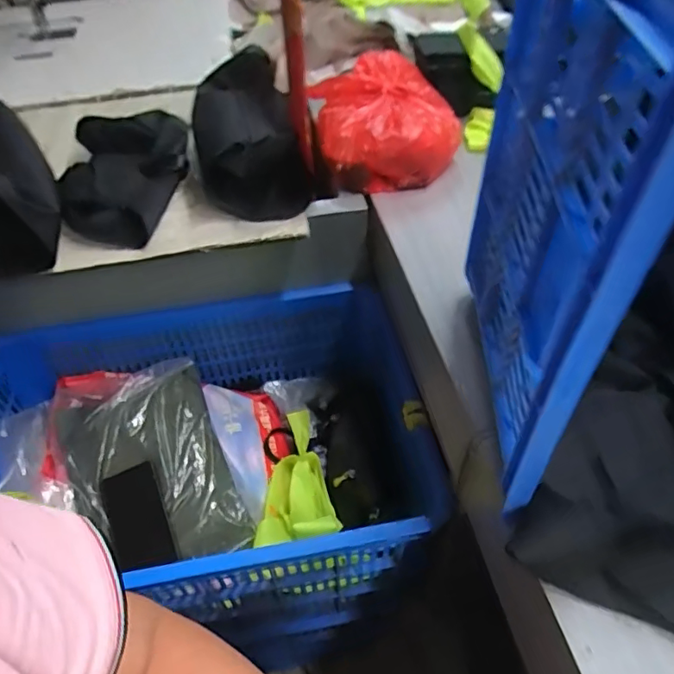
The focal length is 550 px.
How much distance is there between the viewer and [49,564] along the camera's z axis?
0.871ft

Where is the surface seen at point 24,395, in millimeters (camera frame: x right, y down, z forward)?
(-477, 90, 828)

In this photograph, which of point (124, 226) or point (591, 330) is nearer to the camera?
point (591, 330)

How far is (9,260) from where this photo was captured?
67.8 cm

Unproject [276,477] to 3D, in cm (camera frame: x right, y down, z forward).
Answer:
(-9.4, 21.7, 83.9)

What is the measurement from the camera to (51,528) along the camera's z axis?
291mm

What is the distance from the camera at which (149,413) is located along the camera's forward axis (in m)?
0.81

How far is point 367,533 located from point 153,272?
17.19 inches

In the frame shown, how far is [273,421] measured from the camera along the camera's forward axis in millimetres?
925

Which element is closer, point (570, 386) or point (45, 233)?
point (570, 386)

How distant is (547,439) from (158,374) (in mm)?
630

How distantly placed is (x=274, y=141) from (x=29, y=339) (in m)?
0.45

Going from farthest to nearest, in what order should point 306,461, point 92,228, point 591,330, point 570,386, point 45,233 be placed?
point 306,461 → point 92,228 → point 45,233 → point 570,386 → point 591,330

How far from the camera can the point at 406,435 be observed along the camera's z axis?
0.77m

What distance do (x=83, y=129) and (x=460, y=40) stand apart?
58.3 cm

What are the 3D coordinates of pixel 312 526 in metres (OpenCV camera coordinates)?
(-0.028, 0.222, 0.633)

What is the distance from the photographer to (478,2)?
1205mm

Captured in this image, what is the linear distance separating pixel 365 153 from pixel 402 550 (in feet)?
1.74

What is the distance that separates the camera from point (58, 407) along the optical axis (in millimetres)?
845

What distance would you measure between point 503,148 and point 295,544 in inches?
17.84

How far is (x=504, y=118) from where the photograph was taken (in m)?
0.51

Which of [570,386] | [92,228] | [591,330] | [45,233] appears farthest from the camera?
[92,228]

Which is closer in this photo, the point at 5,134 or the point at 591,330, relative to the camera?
the point at 591,330
